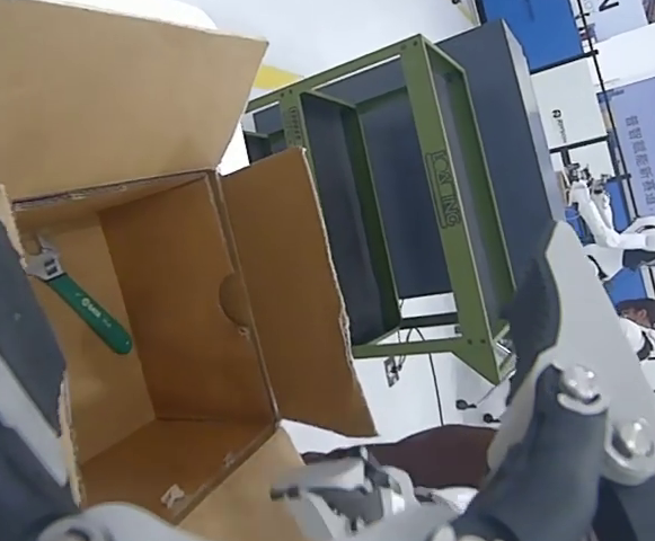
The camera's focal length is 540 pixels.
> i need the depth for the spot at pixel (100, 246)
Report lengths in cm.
51.8
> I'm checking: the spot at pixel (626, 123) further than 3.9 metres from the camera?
Yes.
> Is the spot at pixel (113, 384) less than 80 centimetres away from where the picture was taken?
Yes.
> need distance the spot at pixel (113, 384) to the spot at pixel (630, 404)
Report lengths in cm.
49.8
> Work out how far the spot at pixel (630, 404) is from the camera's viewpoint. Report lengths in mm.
90
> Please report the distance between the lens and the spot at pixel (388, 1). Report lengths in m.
3.748
